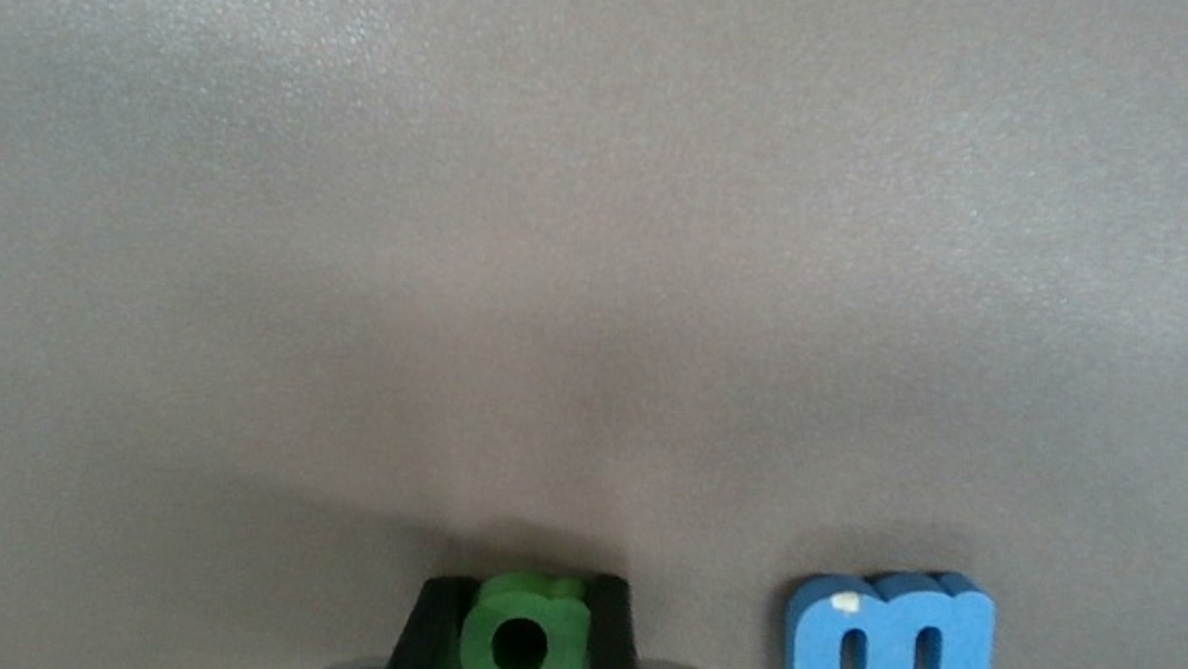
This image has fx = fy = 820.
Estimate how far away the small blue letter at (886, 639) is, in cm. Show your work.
Real size ≈ 3.7 cm
Opposite edges: (788, 639), (992, 639)
Size in the image = 992 - 788 = 204 px
Distance = focal length * real size / size in the image = 820 * 3.7 / 204 = 14.9 cm
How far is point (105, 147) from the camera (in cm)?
14.1
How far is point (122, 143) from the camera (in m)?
0.141
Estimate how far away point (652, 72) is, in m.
0.137
